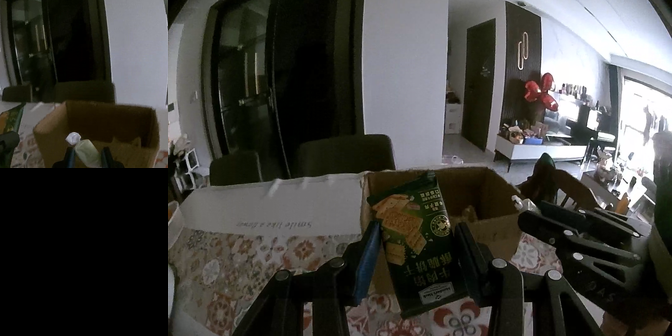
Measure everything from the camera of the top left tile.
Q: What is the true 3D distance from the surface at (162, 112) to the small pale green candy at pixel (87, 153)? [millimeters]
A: They're about 549 millimeters apart.
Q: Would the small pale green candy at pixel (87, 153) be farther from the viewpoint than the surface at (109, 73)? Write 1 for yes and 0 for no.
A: 0
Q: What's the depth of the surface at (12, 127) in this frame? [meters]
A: About 0.131 meters.
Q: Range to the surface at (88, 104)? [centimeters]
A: Close to 33.5 centimeters.
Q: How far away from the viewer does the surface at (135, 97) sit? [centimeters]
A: 136.3 centimeters or so.
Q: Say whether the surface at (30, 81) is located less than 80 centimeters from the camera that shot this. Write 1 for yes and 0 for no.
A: 0
